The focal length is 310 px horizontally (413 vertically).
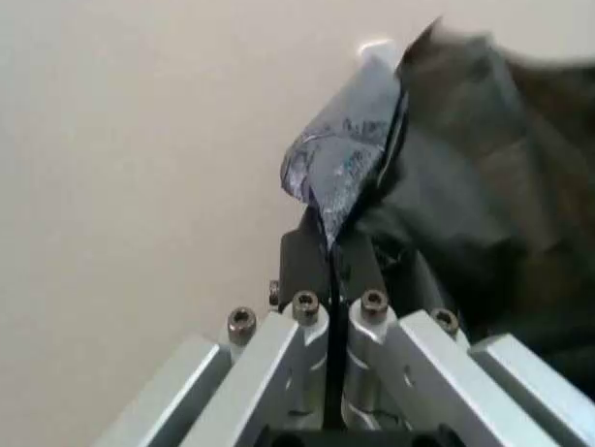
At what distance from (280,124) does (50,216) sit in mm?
207

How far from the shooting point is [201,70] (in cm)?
28.6

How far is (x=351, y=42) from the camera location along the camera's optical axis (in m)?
0.358

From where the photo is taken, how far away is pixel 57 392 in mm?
242

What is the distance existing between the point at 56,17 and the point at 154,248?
154 millimetres

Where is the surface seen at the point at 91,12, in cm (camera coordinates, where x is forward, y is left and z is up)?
(24.7, 16.7, 12.8)

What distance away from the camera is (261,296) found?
1.032ft

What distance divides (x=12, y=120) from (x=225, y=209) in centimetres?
16.7

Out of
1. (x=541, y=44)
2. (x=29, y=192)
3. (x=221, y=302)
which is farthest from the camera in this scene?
(x=541, y=44)

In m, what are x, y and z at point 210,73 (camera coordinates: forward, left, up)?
(0.290, 0.081, 0.105)

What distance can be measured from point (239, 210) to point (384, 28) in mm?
244

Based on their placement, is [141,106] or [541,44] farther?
[541,44]

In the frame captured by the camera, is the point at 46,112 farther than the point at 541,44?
No

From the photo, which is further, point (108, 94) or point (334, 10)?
point (334, 10)

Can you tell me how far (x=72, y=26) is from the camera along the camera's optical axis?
24.2cm

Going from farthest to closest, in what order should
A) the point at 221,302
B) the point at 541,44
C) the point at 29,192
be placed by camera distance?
the point at 541,44 > the point at 221,302 > the point at 29,192

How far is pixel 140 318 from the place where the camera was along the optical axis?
26.7 centimetres

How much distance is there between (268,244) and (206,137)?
0.099m

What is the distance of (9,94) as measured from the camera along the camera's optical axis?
0.226 m

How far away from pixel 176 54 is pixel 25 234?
161 millimetres

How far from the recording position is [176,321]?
280mm

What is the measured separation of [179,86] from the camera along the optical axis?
0.278 m

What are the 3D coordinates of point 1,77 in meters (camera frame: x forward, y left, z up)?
(0.224, 0.218, 0.081)
